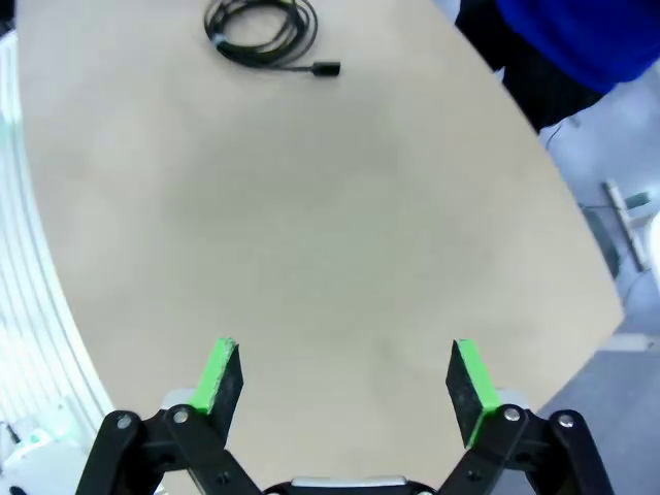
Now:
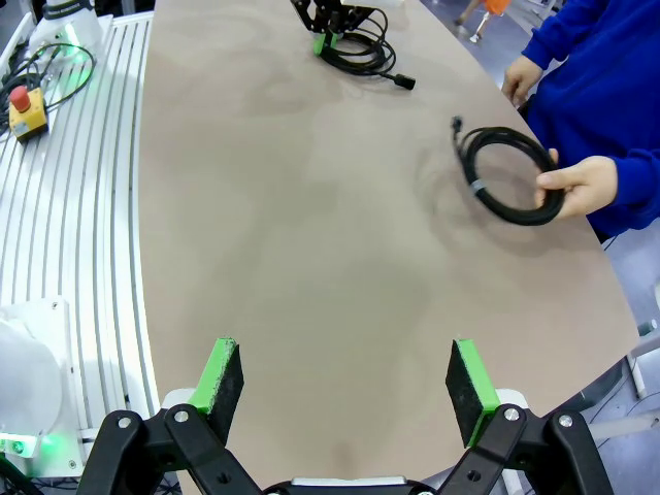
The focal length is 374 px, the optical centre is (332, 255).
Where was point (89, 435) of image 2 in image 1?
out of view
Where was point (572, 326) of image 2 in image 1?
[545, 336]
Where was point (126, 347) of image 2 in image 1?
hidden
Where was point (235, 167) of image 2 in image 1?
[151, 271]
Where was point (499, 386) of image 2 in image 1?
hidden
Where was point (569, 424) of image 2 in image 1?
on the gripper
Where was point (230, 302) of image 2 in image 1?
hidden
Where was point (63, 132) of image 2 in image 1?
out of view
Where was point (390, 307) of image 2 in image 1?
[344, 386]
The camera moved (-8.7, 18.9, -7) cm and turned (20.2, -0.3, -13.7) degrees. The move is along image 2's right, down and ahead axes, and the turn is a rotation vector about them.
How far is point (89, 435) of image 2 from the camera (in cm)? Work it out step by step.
Match in image 1: out of view, so can't triangulate
Depth by eye ~ 36.0 cm
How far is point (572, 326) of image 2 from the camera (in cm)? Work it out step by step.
Match in image 1: (545, 336)
Lens distortion: too large to triangulate
Depth by eye ~ 38.5 cm
